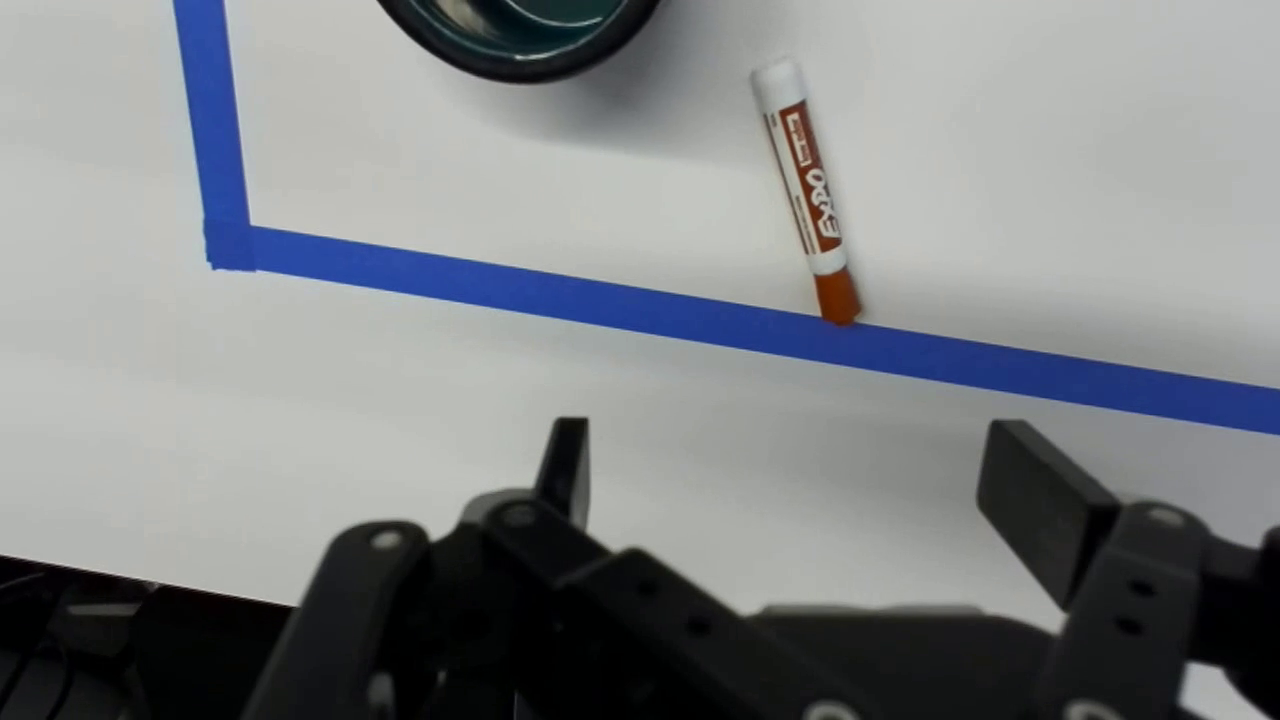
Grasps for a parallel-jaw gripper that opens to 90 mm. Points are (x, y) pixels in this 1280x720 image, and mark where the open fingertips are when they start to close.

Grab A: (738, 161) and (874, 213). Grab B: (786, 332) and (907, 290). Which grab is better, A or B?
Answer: A

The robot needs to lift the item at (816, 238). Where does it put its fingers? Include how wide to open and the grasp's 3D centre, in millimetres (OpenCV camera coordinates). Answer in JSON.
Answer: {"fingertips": [[766, 213], [854, 183]], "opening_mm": 39, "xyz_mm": [73, -72, 320]}

